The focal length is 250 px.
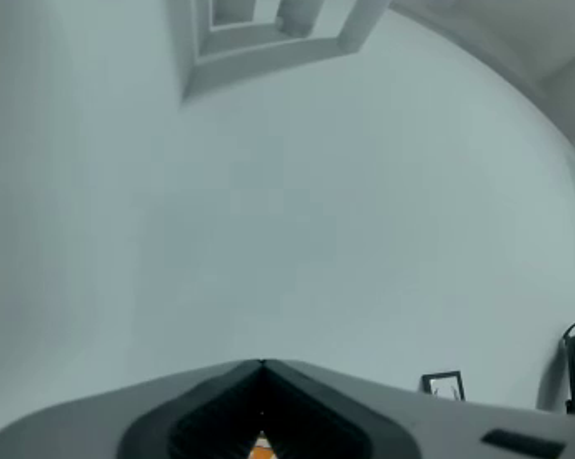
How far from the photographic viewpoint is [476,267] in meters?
0.693

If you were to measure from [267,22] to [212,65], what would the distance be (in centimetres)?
27.7

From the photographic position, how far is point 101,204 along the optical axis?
0.266 meters

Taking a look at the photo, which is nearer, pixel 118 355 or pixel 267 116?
pixel 118 355

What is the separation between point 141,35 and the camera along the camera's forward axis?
0.262m

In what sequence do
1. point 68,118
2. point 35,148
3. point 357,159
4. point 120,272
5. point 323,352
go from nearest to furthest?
point 35,148, point 68,118, point 120,272, point 323,352, point 357,159

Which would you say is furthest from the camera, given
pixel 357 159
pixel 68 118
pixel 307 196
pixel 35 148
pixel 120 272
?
pixel 357 159

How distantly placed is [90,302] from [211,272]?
0.754 ft

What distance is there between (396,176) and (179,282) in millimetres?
597

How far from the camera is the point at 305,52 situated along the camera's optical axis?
2.194 feet

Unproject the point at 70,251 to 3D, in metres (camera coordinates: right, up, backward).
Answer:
(-0.231, -0.021, -0.210)

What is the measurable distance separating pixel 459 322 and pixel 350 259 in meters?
0.416

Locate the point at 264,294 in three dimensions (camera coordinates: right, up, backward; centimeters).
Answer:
(-4.5, -12.9, -48.5)

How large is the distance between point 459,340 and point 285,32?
1.045m

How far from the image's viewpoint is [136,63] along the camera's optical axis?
0.273 meters

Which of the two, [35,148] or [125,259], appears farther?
[125,259]

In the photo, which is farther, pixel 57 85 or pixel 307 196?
pixel 307 196

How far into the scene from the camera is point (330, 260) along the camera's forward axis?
543 mm

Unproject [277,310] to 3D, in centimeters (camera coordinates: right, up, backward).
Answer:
(-1.8, -16.3, -48.6)

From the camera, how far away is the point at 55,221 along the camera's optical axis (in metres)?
0.180

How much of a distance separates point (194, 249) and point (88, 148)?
281 millimetres

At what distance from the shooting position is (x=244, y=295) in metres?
0.472

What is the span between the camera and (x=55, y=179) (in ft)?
0.562
